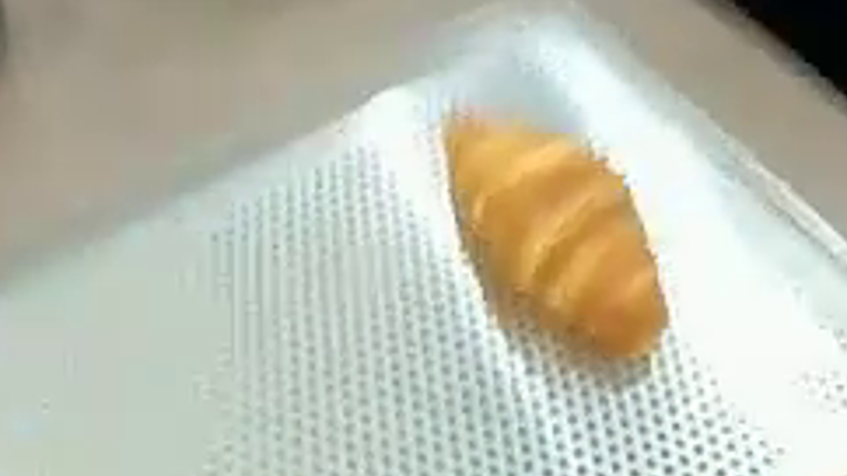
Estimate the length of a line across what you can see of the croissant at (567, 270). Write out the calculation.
True size ~ 11.8 cm
Edges: (509, 119), (603, 364)
Size in the image = sqrt((603 - 509)**2 + (364 - 119)**2) = 262 px
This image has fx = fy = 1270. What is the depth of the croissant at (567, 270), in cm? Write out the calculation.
Distance = focal length * true size / size in the image = 1270 * 11.8 / 262 = 57.2 cm
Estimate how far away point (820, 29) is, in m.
0.968
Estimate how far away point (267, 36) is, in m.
0.645
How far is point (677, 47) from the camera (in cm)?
65.9
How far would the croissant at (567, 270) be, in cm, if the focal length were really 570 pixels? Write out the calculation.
Distance = focal length * true size / size in the image = 570 * 11.8 / 262 = 25.7 cm
